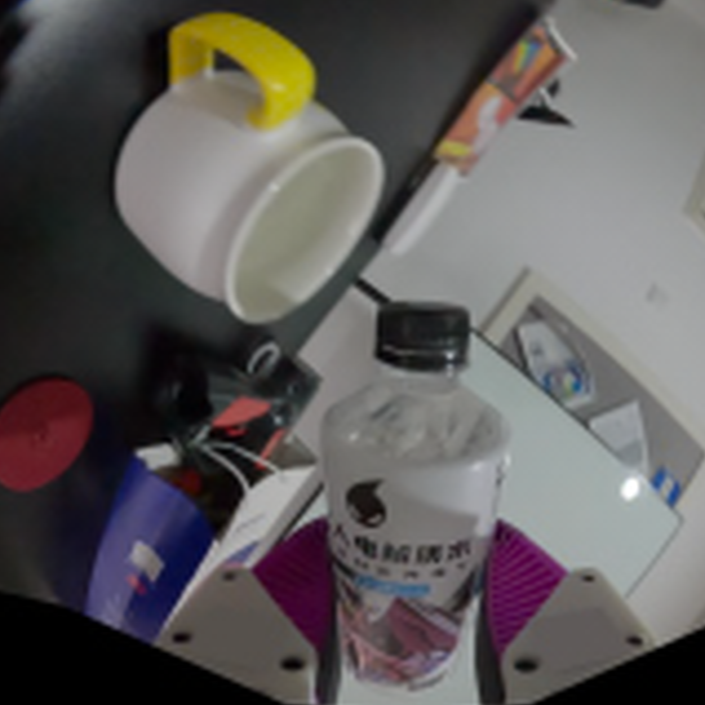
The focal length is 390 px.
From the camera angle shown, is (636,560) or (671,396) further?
(671,396)

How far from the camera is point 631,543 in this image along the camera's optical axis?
722mm

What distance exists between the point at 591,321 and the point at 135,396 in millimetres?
1272

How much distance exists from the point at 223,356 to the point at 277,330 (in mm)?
80

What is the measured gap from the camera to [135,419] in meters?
0.263

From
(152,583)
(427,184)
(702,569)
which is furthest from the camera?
(702,569)

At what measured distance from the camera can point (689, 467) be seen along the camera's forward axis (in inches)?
38.46

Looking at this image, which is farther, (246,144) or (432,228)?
(432,228)

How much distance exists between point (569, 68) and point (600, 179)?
66.1cm

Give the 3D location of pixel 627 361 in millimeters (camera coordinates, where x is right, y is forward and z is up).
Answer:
(910, 1060, -22)

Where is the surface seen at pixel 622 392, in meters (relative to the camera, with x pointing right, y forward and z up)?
(0.890, 1.057, -0.128)

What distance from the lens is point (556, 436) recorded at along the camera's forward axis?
74.1 centimetres

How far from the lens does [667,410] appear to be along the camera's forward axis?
1015 millimetres

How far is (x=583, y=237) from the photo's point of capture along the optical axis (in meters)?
1.150

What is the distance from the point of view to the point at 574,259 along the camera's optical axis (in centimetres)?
115.0

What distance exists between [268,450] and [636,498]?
89.0 cm

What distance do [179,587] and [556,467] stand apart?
0.764 metres

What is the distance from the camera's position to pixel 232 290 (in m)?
0.120

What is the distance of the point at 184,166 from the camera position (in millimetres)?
104

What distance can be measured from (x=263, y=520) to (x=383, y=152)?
1.601 feet

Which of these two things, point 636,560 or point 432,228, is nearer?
point 636,560

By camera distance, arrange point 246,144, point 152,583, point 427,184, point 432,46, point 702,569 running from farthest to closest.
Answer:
point 702,569, point 427,184, point 152,583, point 432,46, point 246,144

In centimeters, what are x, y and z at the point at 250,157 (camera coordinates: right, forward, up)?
(-3.1, 9.9, 5.6)
